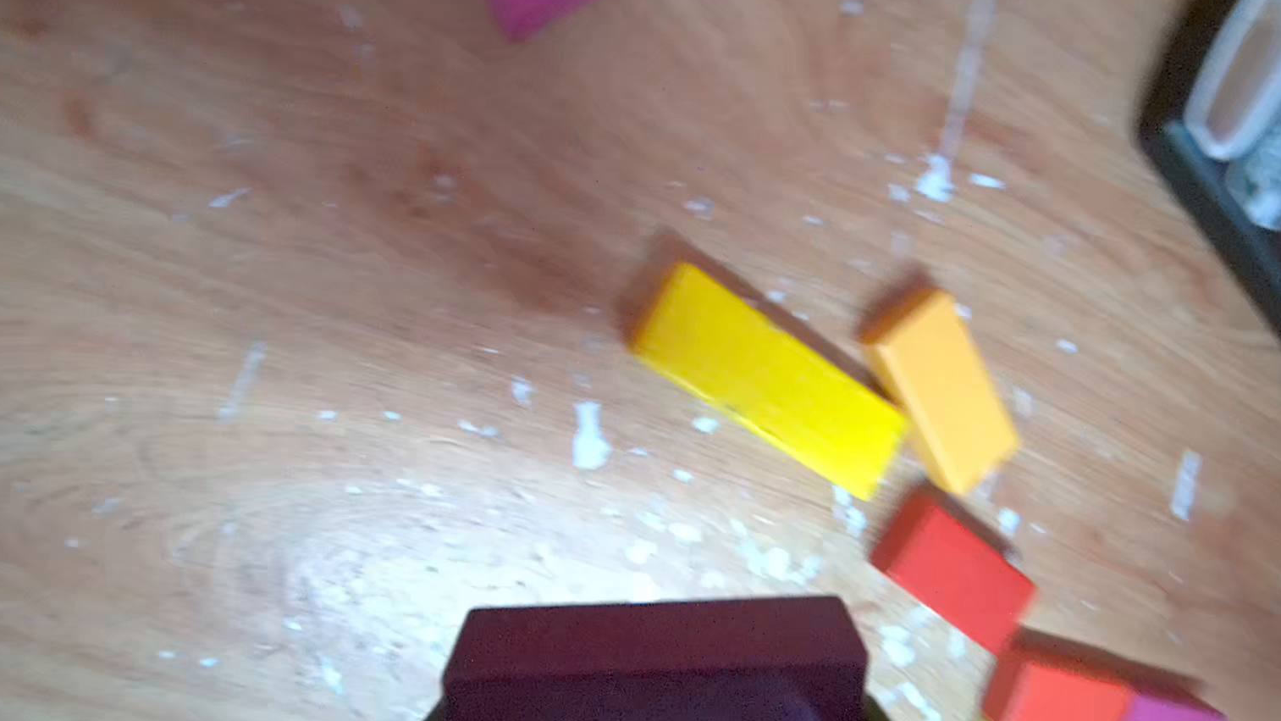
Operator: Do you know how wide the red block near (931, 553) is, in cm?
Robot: Just about 2.8 cm.
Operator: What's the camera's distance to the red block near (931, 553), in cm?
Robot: 19.5 cm from the camera.
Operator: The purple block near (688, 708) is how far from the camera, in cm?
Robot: Looks like 7.9 cm.
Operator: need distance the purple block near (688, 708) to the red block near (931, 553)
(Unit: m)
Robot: Just about 0.147 m.
